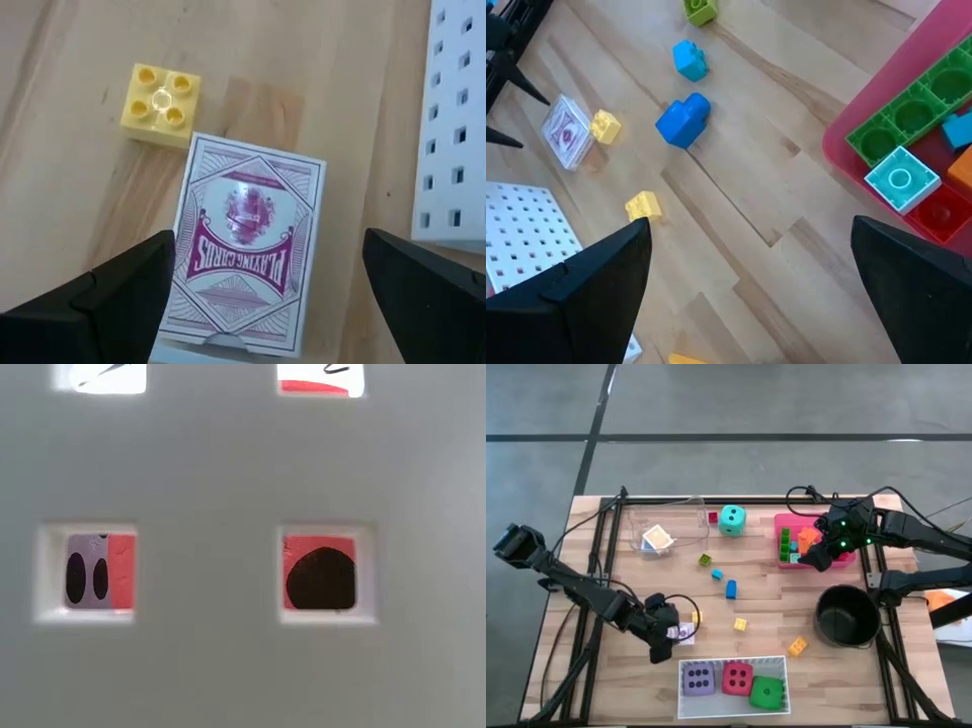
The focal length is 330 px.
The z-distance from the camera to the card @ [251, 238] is 14.4cm.
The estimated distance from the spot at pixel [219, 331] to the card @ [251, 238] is 4.1cm.
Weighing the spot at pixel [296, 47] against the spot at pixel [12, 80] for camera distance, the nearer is the spot at pixel [12, 80].
